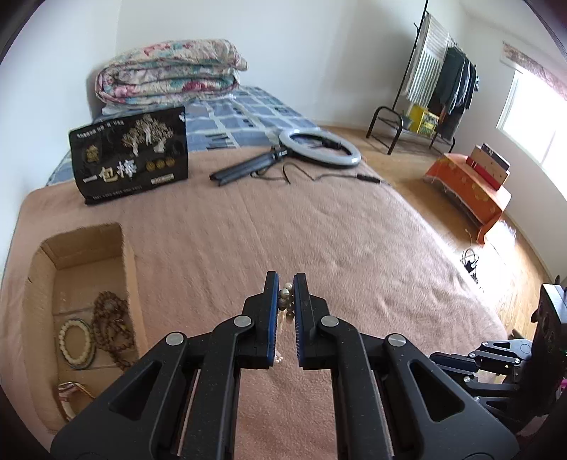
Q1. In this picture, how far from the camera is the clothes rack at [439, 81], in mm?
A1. Approximately 1359mm

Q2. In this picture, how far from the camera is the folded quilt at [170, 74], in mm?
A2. Approximately 704mm

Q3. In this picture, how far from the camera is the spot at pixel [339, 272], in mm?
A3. Approximately 313mm

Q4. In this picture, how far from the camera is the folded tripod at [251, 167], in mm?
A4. Approximately 448mm

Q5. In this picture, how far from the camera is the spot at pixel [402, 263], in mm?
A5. Approximately 349mm

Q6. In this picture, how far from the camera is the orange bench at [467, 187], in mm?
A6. Approximately 1154mm

